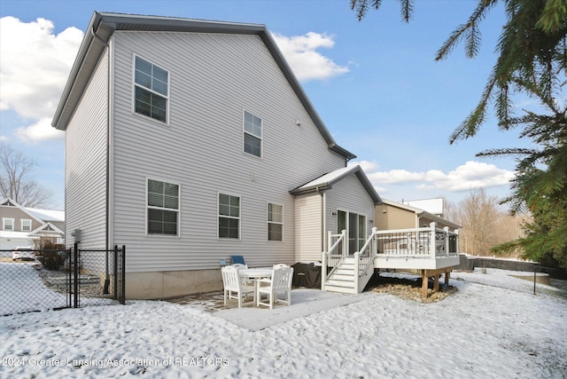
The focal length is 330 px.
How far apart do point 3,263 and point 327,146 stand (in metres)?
18.3

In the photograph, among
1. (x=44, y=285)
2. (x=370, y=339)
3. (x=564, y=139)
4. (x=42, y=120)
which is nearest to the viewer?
(x=564, y=139)

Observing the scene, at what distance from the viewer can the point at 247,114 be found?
12.2 m

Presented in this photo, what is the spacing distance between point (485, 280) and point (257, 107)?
557 inches

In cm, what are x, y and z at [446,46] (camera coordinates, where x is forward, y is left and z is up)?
(215, -106, 92)

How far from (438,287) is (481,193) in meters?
36.5

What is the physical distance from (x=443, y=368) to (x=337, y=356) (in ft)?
5.07

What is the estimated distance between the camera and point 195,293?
9.58m

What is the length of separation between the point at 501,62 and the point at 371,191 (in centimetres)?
1431

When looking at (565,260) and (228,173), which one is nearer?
(228,173)

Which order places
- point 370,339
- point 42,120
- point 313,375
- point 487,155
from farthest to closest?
point 42,120 → point 370,339 → point 313,375 → point 487,155

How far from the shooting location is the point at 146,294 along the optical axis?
848 cm

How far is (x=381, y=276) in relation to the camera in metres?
13.9

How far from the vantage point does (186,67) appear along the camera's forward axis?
10211mm

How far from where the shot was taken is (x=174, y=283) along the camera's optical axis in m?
9.10

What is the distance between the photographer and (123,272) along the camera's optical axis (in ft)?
24.3

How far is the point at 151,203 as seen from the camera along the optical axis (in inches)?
350

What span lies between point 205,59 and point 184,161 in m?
3.63

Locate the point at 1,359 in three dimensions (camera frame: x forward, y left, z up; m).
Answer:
(4.18, 3.55, -2.14)

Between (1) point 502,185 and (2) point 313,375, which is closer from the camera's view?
(1) point 502,185

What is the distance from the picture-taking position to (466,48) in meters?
2.24

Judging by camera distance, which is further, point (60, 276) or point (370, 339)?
point (60, 276)

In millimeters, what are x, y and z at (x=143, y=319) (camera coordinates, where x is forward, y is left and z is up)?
(6133, 2589, -2401)
